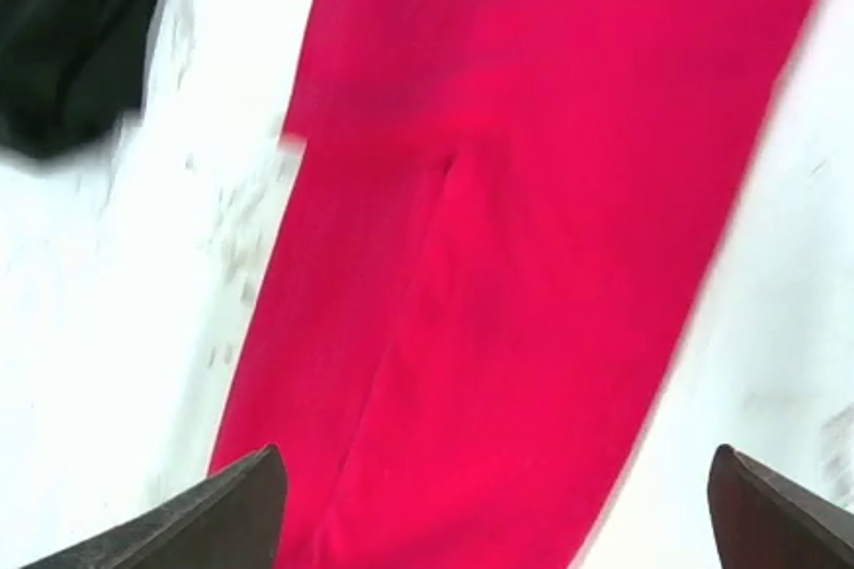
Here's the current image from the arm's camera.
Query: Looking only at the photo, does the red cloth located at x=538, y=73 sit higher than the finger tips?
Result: yes
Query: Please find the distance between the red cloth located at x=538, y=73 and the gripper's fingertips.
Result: about 0.253 m
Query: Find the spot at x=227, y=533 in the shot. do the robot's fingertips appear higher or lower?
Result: higher
